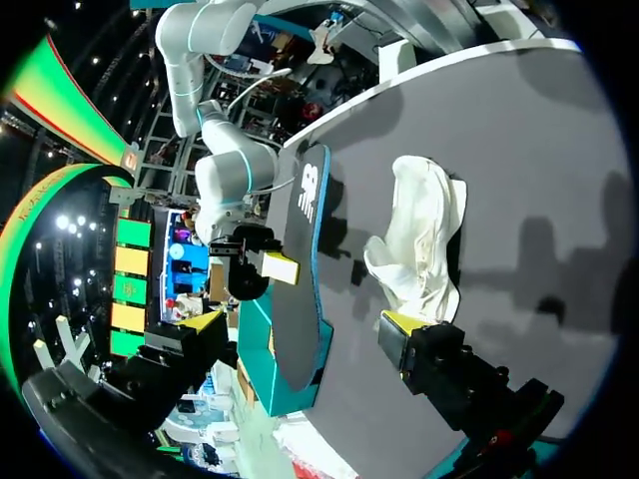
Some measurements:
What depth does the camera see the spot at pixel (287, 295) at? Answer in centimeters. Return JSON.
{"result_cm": 21.5}

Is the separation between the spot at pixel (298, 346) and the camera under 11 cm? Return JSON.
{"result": false}

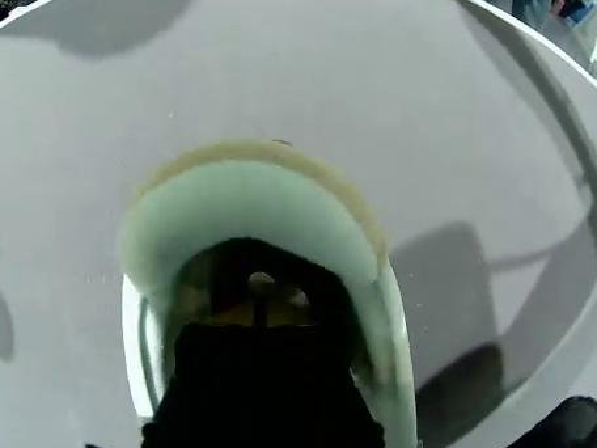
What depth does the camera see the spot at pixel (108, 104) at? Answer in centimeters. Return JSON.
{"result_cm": 14.6}

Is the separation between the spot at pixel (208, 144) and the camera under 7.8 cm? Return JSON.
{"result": false}

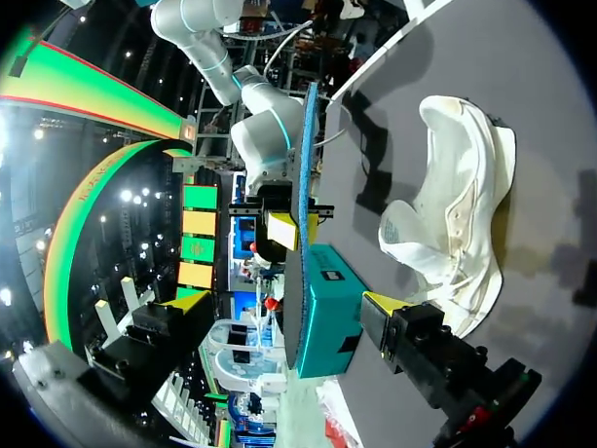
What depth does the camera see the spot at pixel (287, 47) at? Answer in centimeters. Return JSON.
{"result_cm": 185.4}

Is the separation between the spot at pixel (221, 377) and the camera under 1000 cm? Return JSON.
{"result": true}

